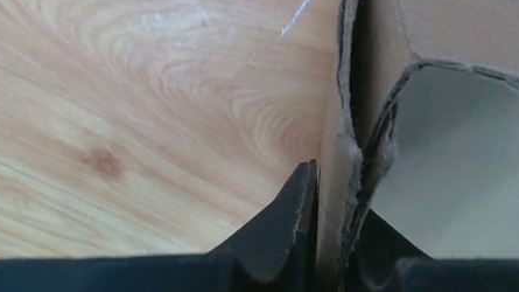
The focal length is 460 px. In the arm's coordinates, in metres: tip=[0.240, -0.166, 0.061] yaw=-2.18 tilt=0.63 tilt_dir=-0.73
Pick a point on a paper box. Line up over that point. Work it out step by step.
Paper box: at (511, 112)
Where the gripper would land: (317, 137)
Error right in the image ≈ 0.076 m
Error up in the image ≈ 0.015 m
Image right, in the arm's axes = (cos(yaw), sin(yaw)) = (cos(-2.18), sin(-2.18)) = (-0.572, -0.820)
Image up, in the arm's axes = (-sin(yaw), cos(yaw)) = (0.820, -0.572)
Move = error right × image right + error up × image up = 0.076 × (-0.572, -0.820) + 0.015 × (0.820, -0.572) = (-0.031, -0.071) m
Goal = tip + move = (0.240, -0.166) + (-0.031, -0.071) = (0.209, -0.237) m
Length of the move = √((-0.031)² + (-0.071)²) = 0.077 m
Already lined up (within 0.02 m)? 0.077 ≥ 0.02, so no
